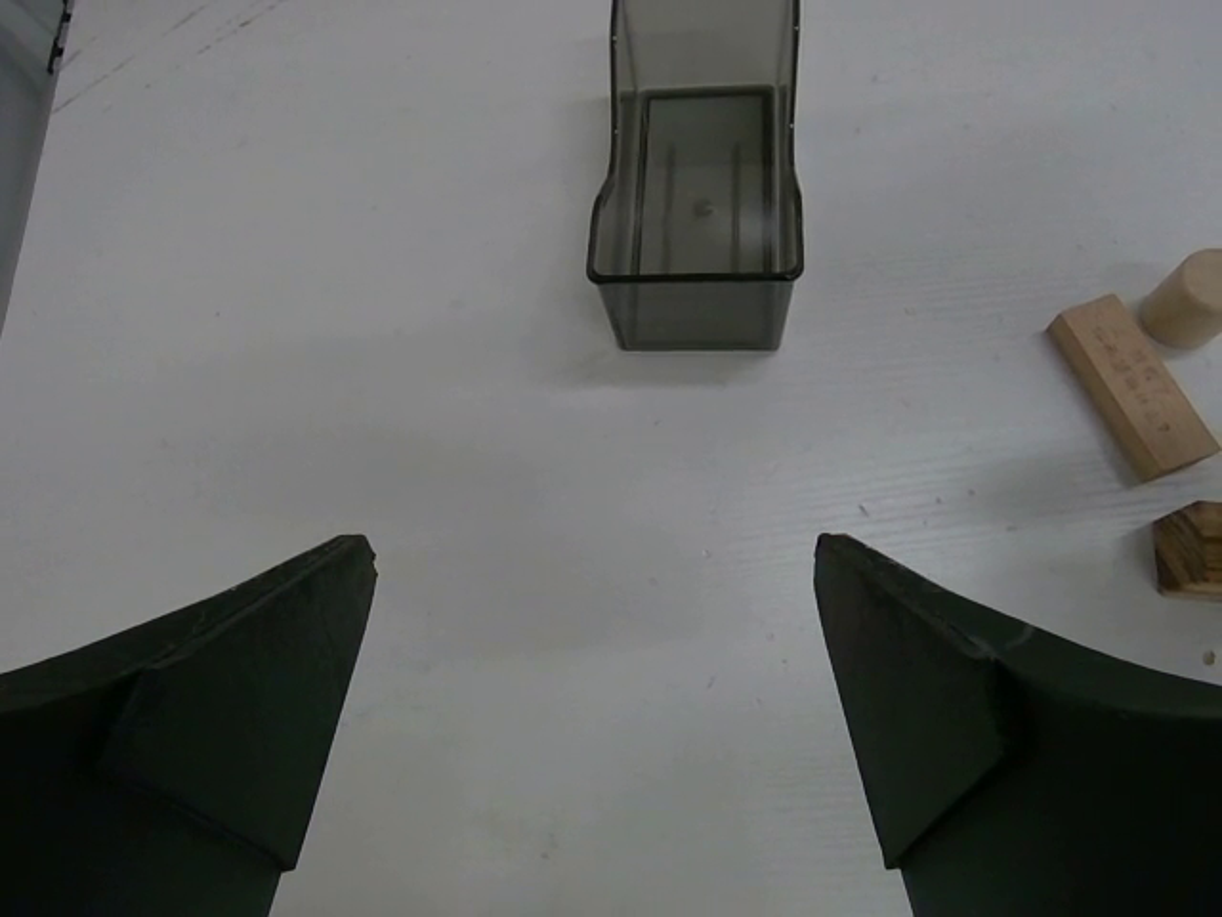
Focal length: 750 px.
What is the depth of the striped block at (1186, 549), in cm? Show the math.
Physical size ≈ 3.1 cm
Edges: (1186, 507), (1186, 593)
Size in pixels = 593 - 507 = 86 px
Depth = focal length · physical size / size in pixels = 750 · 3.1 / 86 = 27.0 cm
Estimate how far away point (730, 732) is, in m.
0.281
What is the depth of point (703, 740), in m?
0.281
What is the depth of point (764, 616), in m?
0.293
